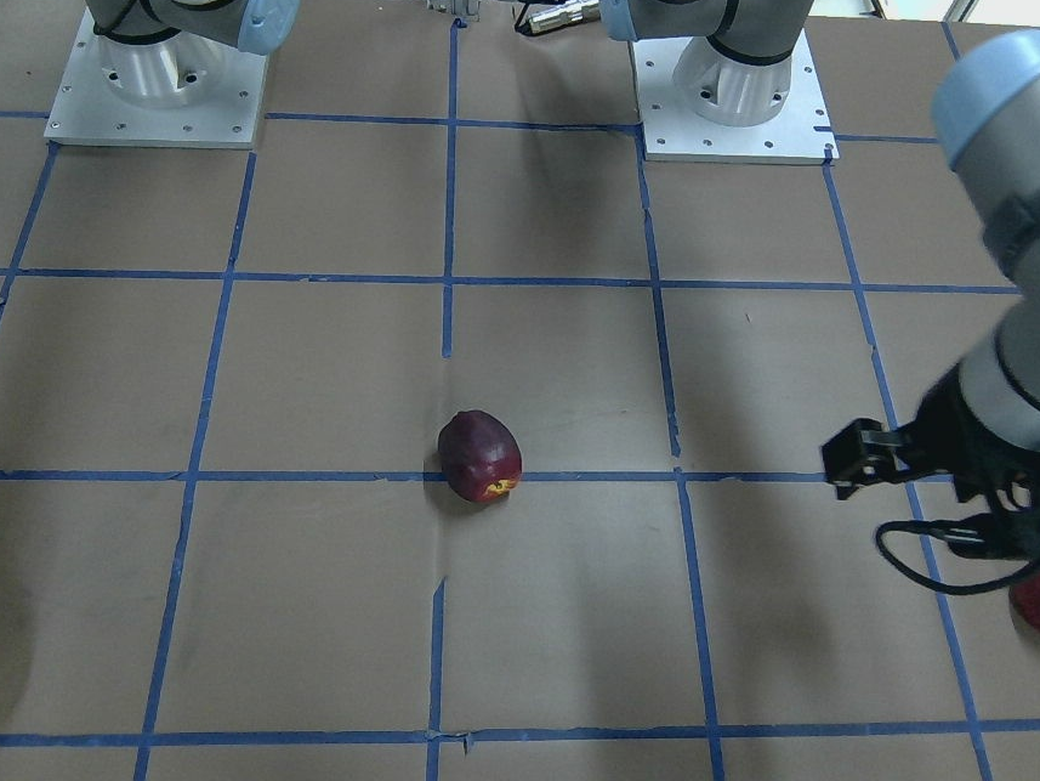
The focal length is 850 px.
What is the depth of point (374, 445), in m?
0.865
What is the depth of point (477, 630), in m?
0.777
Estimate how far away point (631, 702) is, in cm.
75.5
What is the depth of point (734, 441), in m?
0.887
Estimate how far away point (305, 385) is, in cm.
89.8
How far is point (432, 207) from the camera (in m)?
1.024
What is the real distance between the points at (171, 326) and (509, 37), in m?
0.598
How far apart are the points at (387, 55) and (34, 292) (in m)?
0.535
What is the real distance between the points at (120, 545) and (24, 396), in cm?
20.5
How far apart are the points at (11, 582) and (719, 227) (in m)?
0.839
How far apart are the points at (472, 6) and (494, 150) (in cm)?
25.3
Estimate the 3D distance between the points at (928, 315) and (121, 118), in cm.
100.3
